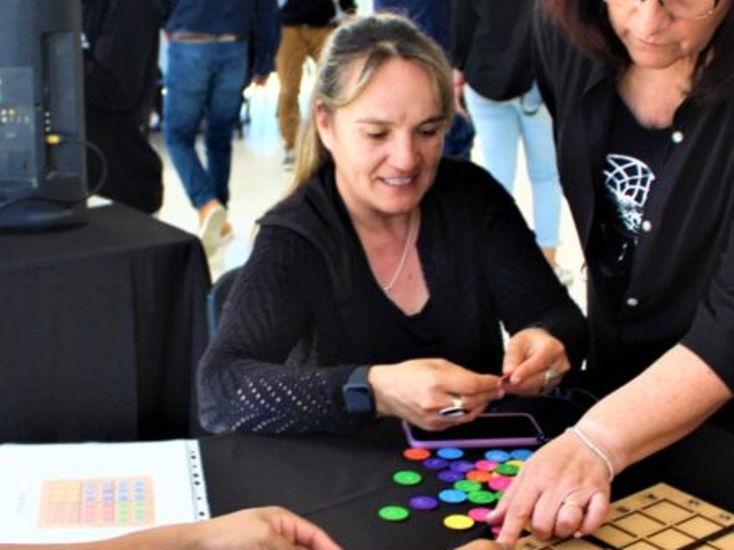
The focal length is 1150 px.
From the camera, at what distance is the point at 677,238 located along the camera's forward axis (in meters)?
1.54

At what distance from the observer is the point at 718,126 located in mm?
1458

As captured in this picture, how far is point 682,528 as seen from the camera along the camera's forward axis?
1108 mm

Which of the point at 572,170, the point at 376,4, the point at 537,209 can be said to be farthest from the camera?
the point at 376,4

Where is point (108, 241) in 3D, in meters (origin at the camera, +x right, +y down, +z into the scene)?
(-0.46, -0.06, 2.05)

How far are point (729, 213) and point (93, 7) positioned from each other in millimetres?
1834

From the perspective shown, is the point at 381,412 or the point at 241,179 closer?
the point at 381,412

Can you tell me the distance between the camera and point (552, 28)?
5.39 ft

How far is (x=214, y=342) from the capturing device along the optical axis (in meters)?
1.55

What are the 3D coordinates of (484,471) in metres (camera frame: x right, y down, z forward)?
(0.13, 0.22, 1.27)

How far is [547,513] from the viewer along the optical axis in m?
1.09

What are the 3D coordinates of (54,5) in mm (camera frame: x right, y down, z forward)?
(-551, -476, 2052)

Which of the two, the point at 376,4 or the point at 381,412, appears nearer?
the point at 381,412

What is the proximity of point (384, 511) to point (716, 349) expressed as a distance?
445 mm

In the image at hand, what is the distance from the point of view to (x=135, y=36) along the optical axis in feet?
9.23

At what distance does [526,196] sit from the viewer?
530 centimetres

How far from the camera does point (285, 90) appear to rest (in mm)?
5832

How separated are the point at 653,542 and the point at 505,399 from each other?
431mm

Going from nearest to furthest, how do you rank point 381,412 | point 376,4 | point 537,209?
point 381,412, point 537,209, point 376,4

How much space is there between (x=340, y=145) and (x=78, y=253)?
1.79ft

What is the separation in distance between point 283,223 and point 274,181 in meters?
4.09

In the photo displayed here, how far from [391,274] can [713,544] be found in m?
0.75

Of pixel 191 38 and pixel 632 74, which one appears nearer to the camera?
pixel 632 74
